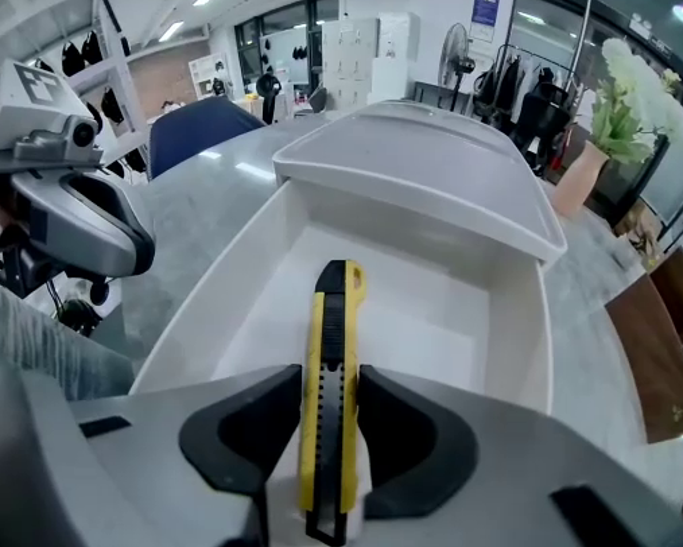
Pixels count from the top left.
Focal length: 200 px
Would you say pixel 231,127 or pixel 233,213 is farther from the camera?
Answer:
pixel 231,127
Would you say pixel 226,332 or pixel 255,169 is farther from the camera?
Answer:
pixel 255,169
Would you say pixel 457,166 or pixel 247,198 is farther from the camera?
Answer:
pixel 247,198
Estimate how far pixel 226,332 lies from pixel 247,198 in the physical scene. Roughly is fine.
Answer:
approximately 0.19 m
Taking 0.2 m as the threshold, is pixel 197,197 beyond it from the camera?
Answer:
yep
